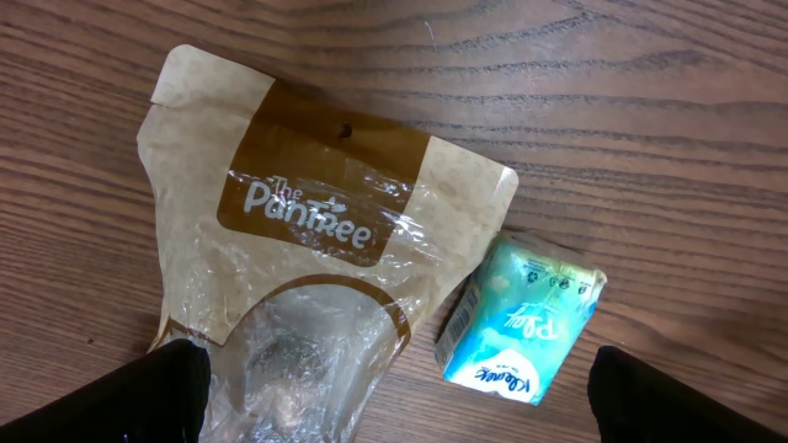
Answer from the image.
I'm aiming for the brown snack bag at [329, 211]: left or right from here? left
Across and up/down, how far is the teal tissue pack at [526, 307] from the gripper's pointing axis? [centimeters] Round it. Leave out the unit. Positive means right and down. +6, +4
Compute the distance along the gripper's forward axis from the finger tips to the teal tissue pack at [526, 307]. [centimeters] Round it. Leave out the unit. 7
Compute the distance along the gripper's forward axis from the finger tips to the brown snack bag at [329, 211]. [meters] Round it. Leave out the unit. 0.08
